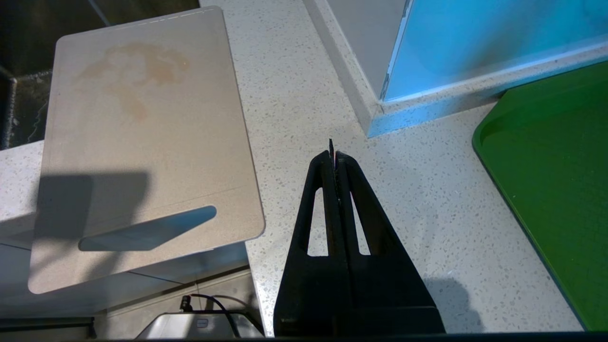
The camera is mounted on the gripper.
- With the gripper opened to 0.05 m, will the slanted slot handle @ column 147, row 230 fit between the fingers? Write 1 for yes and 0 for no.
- 1
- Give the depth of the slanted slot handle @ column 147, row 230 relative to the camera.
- 34.5 cm.
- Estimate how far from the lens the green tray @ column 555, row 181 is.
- 34.6 cm.
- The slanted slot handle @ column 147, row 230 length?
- 13.4 cm.
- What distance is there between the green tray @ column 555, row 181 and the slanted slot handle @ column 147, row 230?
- 47.0 cm.
